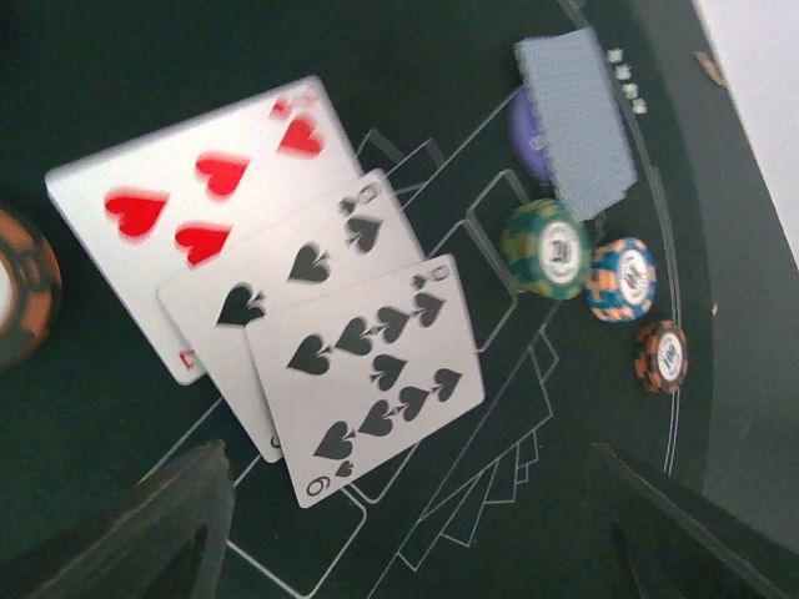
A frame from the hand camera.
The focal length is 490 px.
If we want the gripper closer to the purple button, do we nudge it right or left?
Right.
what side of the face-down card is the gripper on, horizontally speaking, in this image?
Left.
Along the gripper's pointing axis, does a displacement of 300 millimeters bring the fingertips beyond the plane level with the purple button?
Yes.
